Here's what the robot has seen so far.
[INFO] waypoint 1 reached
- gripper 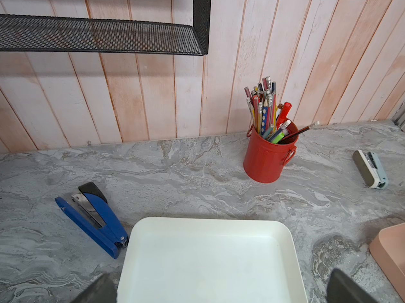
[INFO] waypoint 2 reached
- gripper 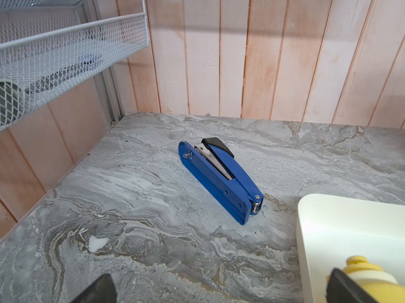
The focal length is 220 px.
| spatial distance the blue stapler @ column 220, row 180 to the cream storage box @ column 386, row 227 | 7.4 inches |
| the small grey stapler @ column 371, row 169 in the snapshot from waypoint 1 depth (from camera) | 20.1 inches |
